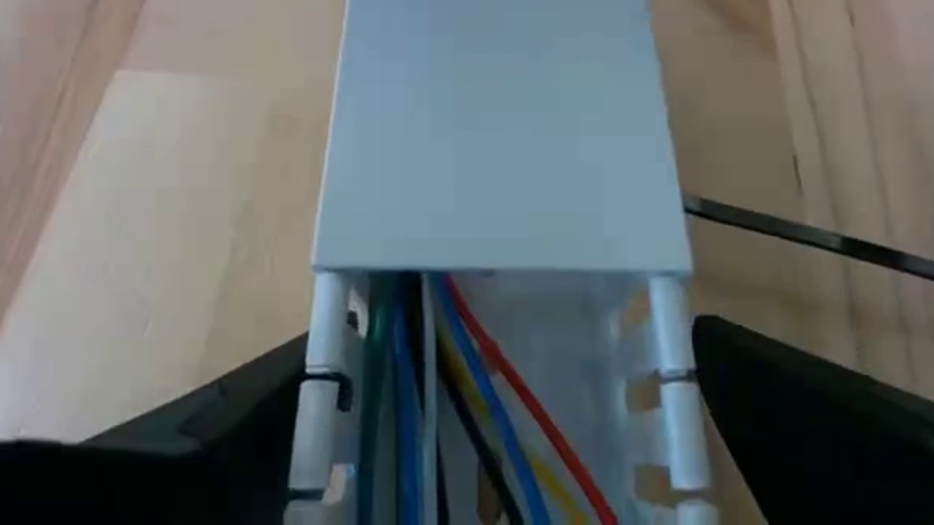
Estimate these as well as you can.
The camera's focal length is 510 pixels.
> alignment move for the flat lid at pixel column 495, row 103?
Left by 0.3 inches, up by 1.9 inches
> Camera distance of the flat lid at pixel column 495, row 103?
3.6 inches
